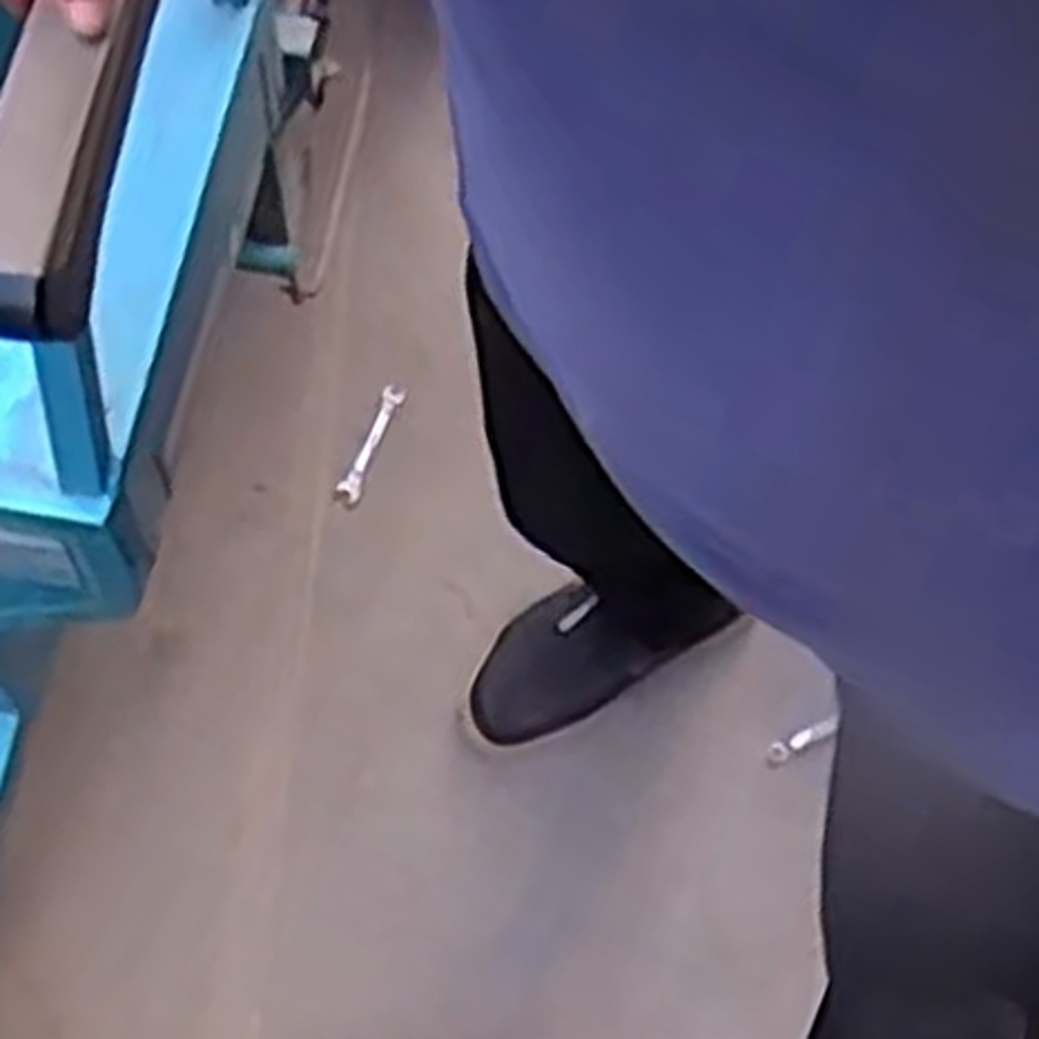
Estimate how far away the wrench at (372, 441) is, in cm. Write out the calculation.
Opposite edges: (399, 386), (341, 505)
Real span parallel to the image plane ≈ 11.4 cm
Apparent span = √((399 - 341)² + (505 - 386)²) = 132 px
Focal length ≈ 1640 px
Depth = focal length · real span / apparent span = 1640 · 11.4 / 132 = 141.6 cm
